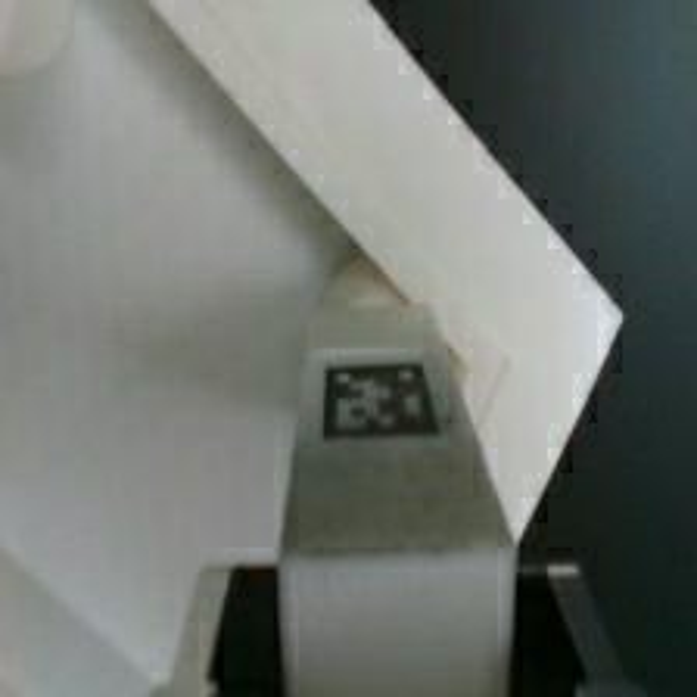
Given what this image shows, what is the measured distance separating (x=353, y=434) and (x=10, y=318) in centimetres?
12.9

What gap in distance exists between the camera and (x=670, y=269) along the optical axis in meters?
0.147

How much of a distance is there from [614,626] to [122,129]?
0.182 m

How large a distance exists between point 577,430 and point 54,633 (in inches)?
7.18

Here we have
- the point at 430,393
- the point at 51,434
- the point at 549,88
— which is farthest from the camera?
the point at 51,434

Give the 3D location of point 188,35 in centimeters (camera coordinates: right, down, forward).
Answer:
(-3.7, -3.9, 11.1)

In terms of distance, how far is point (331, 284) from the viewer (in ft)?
0.473

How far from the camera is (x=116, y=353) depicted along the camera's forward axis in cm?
15.2

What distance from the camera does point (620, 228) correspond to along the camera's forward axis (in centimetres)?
14.5

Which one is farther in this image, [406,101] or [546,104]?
[546,104]

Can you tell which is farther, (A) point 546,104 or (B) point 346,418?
(A) point 546,104

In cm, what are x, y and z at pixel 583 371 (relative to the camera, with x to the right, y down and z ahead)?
(5.8, 0.4, 12.5)

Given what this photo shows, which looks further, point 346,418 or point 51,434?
point 51,434

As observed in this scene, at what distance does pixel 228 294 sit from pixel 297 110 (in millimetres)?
48

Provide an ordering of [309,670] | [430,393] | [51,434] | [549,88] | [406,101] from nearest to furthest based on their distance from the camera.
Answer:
[309,670], [430,393], [406,101], [549,88], [51,434]

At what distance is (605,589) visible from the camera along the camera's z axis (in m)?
0.169

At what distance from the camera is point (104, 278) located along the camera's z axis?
0.485 ft

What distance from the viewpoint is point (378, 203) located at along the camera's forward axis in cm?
11.7

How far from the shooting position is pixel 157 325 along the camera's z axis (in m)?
0.150

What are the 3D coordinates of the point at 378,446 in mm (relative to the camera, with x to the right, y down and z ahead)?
(4, 9, 75)

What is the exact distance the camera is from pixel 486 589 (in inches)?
2.48

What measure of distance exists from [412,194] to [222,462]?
0.082 metres

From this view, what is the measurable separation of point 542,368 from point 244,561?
10.1 cm
